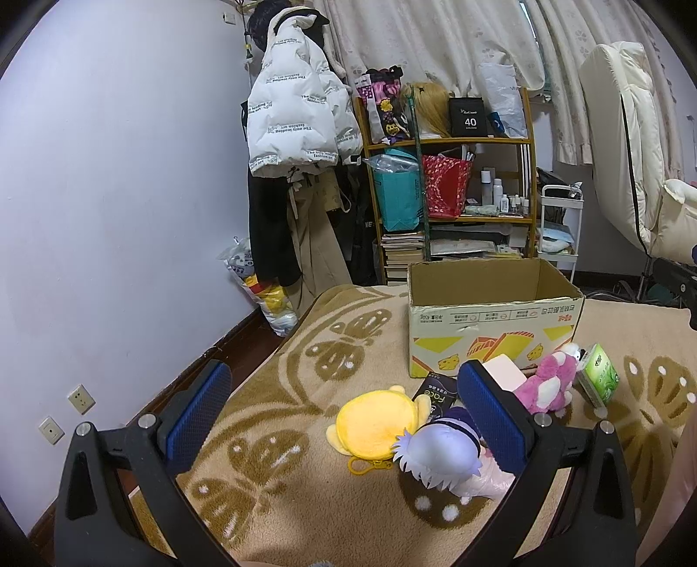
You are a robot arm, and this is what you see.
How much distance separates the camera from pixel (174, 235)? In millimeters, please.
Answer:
901
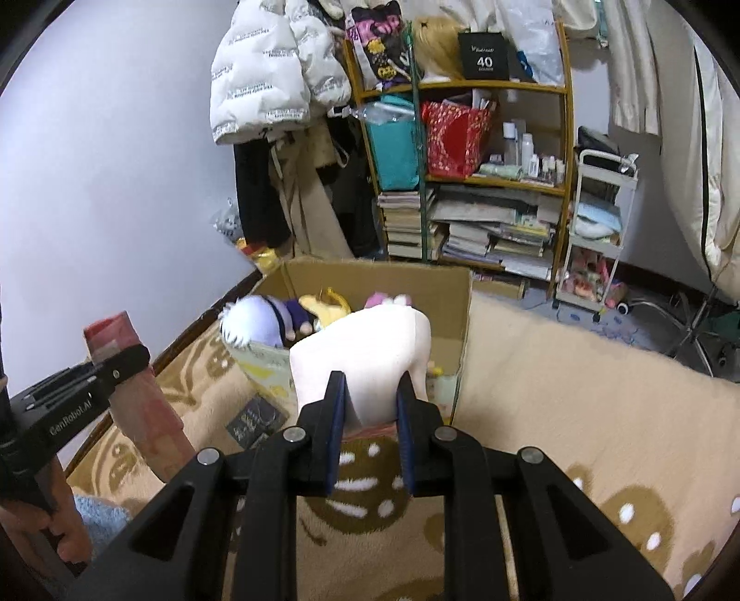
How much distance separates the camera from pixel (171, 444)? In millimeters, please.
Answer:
165
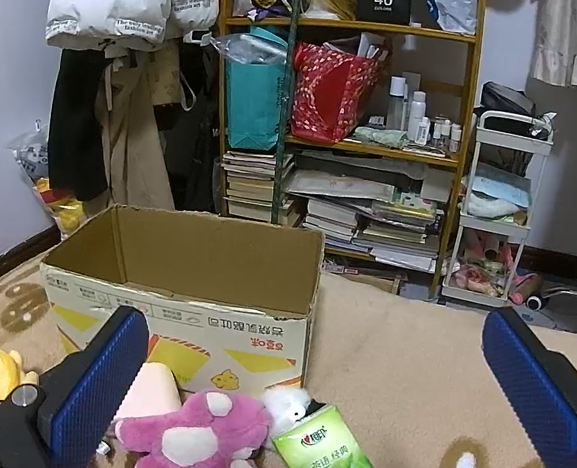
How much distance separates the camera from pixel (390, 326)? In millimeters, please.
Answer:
444
